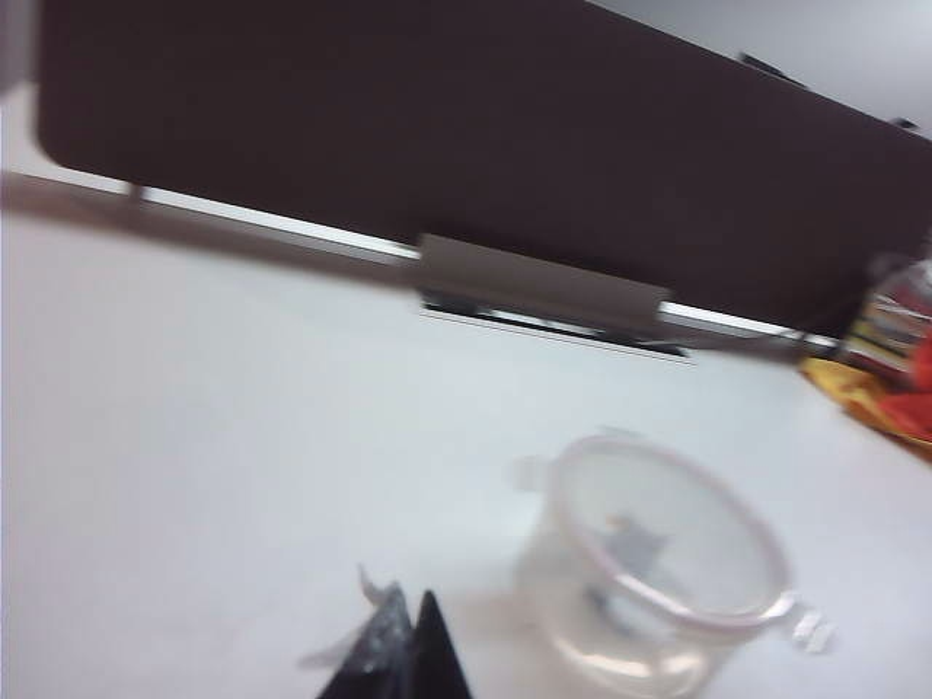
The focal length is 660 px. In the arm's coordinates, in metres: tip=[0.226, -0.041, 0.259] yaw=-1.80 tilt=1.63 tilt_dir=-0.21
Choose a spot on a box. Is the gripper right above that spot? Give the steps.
Box: pixel (583, 641)
Where the gripper would land: below the image
Error right in the image ≈ 0.155 m
Error up in the image ≈ 0.226 m
Image right, in the arm's axes = (cos(yaw), sin(yaw)) = (cos(-1.80), sin(-1.80)) = (-0.227, -0.974)
Image up, in the arm's axes = (-sin(yaw), cos(yaw)) = (0.974, -0.227)
Move = error right * image right + error up * image up = 0.155 * (-0.227, -0.974) + 0.226 * (0.974, -0.227) = (0.185, -0.202) m
New position = tip + move = (0.226, -0.041) + (0.185, -0.202) = (0.411, -0.243) m
Distance to move = sqrt(0.185^2 + (-0.202)^2) = 0.274 m
Lined up (within 0.02 m)? 0.274 >= 0.02, so no
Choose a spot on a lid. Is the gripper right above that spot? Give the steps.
Lid: pixel (663, 532)
Where the gripper would land: below the image
Error right in the image ≈ 0.184 m
Error up in the image ≈ 0.259 m
Image right, in the arm's axes = (cos(yaw), sin(yaw)) = (cos(-1.80), sin(-1.80)) = (-0.227, -0.974)
Image up, in the arm's axes = (-sin(yaw), cos(yaw)) = (0.974, -0.227)
Move = error right * image right + error up * image up = 0.184 * (-0.227, -0.974) + 0.259 * (0.974, -0.227) = (0.210, -0.238) m
New position = tip + move = (0.226, -0.041) + (0.210, -0.238) = (0.436, -0.279) m
Distance to move = sqrt(0.210^2 + (-0.238)^2) = 0.317 m
Lined up (within 0.02 m)? 0.317 >= 0.02, so no
